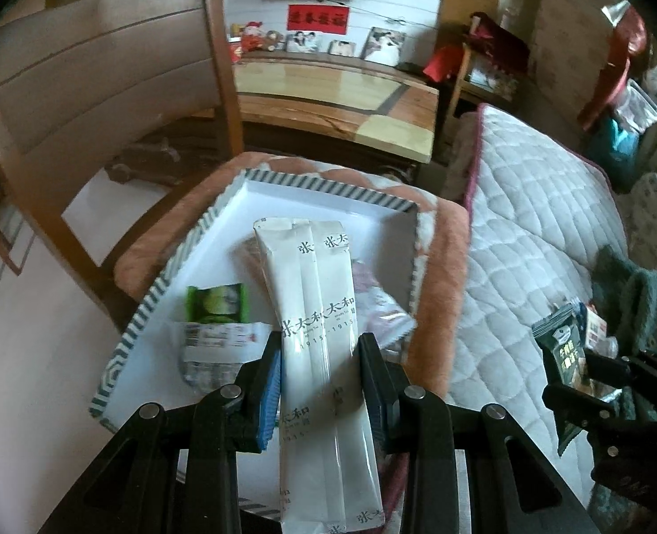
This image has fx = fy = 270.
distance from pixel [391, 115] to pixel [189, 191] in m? About 0.531 m
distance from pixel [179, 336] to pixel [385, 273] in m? About 0.202 m
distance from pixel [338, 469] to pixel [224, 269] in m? About 0.225 m
